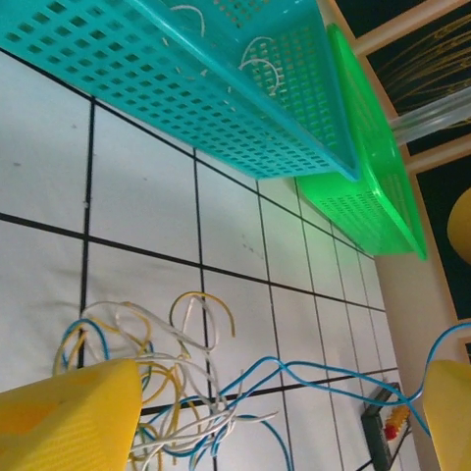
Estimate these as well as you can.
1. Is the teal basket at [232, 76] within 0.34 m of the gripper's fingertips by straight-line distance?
yes
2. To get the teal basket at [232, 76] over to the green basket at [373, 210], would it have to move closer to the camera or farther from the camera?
farther
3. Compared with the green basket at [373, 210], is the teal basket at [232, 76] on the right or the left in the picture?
left
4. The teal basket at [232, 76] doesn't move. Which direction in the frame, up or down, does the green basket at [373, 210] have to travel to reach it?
up
